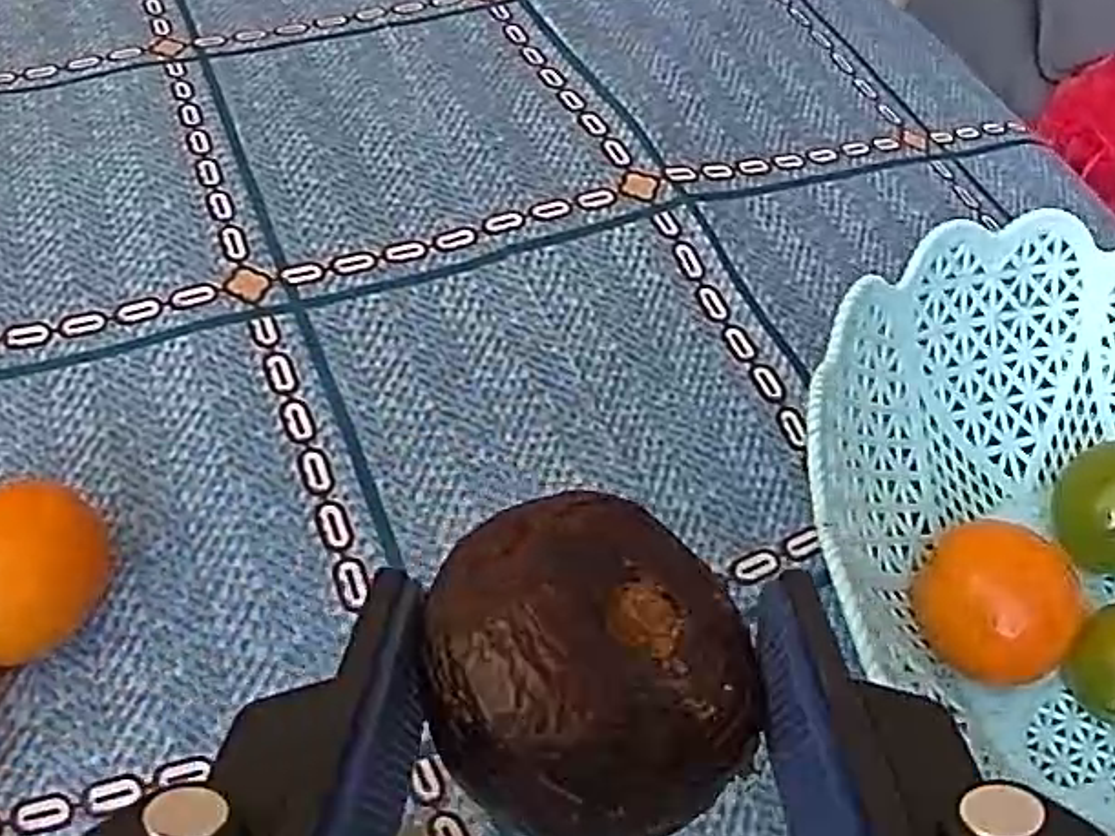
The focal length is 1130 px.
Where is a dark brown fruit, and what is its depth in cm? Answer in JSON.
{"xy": [592, 672], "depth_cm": 10.3}
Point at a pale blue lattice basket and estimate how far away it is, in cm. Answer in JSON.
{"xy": [966, 375], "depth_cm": 29.1}
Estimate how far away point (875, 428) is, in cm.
26.6
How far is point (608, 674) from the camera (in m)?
0.103
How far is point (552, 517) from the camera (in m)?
0.119
